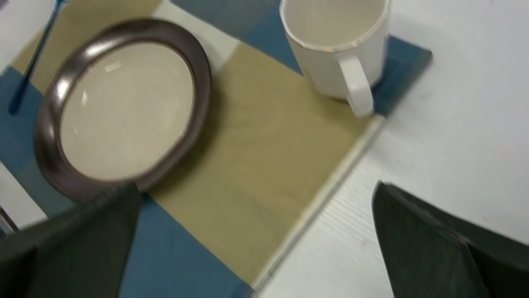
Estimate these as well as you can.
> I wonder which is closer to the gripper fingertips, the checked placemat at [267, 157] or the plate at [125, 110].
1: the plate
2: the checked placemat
2
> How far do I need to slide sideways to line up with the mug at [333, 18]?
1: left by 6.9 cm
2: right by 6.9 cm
2
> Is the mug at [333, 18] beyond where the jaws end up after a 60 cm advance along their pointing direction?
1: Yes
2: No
2
